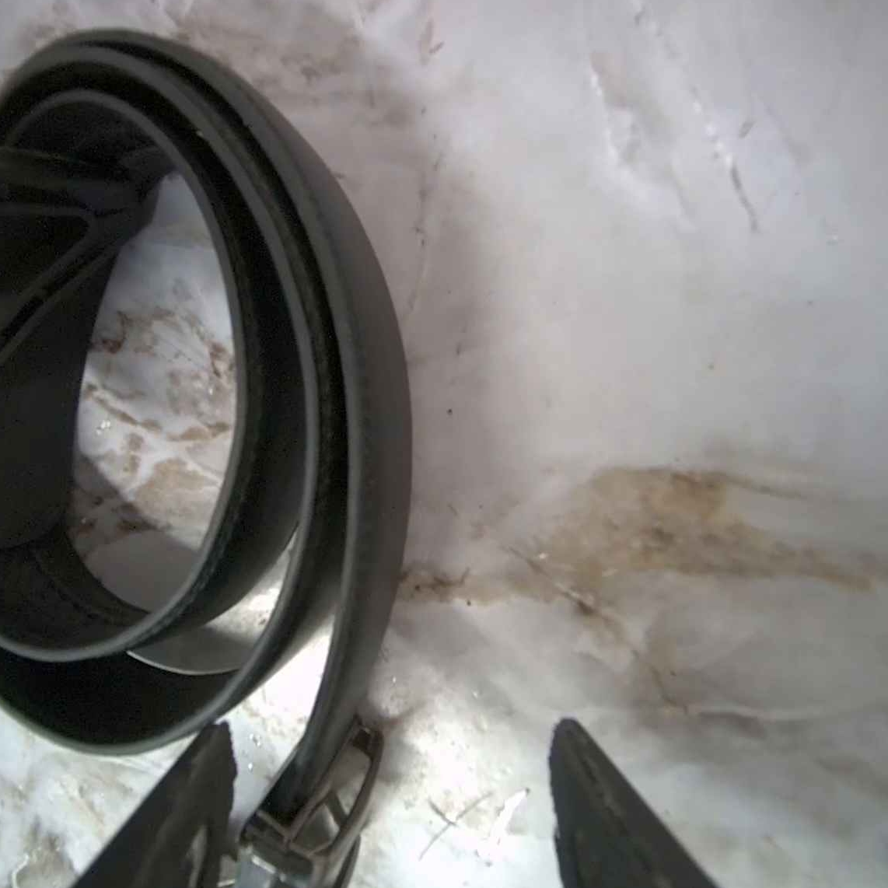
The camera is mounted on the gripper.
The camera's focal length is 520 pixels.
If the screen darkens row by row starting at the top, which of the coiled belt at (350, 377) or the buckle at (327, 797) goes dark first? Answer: the coiled belt
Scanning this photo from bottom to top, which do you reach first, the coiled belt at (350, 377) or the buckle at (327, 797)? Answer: the buckle
